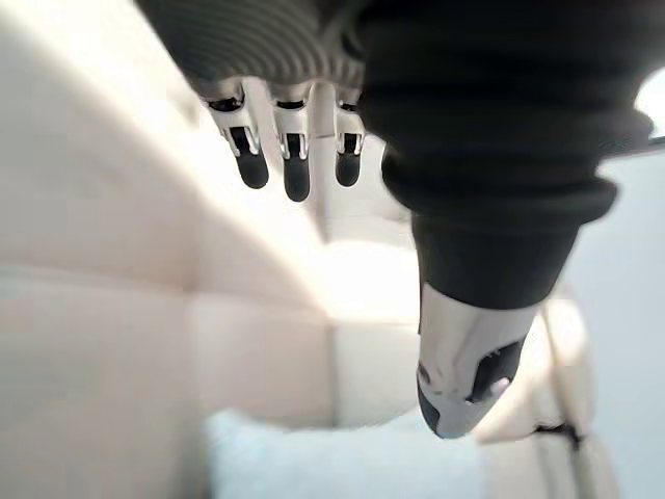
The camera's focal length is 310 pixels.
Give the depth of the point at <520, 353> relative to the camera. (in millimetres) Answer in JSON. -> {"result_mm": 84}
Let me know the depth of the point at <191, 22>. (in millimetres) Answer in JSON. -> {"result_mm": 65}
Distance from the point at <508, 151> to the point at <520, 353>? (in millimetres) Answer in JSON. -> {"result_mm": 57}
the point at <243, 106> or the point at <508, 151> nearer to camera
Answer in JSON. -> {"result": "point at <508, 151>"}
